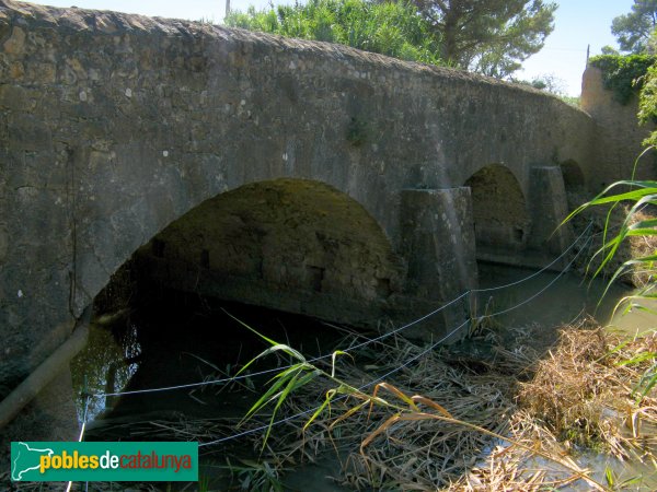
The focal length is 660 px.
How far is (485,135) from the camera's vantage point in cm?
849

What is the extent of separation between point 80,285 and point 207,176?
3.97 ft

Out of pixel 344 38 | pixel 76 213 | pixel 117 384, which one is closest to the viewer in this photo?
pixel 76 213

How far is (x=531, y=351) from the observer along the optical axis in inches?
252

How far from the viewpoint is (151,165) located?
13.3ft

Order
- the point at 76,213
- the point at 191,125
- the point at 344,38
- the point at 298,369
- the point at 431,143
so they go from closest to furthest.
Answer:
1. the point at 298,369
2. the point at 76,213
3. the point at 191,125
4. the point at 431,143
5. the point at 344,38

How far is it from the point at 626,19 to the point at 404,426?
43201mm

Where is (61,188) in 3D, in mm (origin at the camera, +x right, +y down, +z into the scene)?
(-1422, -307, 3504)

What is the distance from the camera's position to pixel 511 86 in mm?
9336

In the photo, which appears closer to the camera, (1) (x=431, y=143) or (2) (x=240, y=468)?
(2) (x=240, y=468)

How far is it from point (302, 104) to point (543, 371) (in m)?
3.02

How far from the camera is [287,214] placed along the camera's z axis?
712cm

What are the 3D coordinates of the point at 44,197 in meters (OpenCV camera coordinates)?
(-1.48, -0.25, 3.42)

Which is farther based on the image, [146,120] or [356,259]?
[356,259]

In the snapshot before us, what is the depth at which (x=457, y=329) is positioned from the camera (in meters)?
6.89

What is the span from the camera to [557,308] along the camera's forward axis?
849cm

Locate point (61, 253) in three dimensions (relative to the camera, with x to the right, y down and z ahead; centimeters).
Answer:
(-143, 4, 354)

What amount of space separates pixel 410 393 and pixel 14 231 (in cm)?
350

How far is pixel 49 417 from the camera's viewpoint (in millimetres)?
3416

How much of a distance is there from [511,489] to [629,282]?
680cm

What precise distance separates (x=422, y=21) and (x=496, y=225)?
4.94 metres

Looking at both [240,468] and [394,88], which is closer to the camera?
[240,468]

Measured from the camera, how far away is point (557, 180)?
10594mm
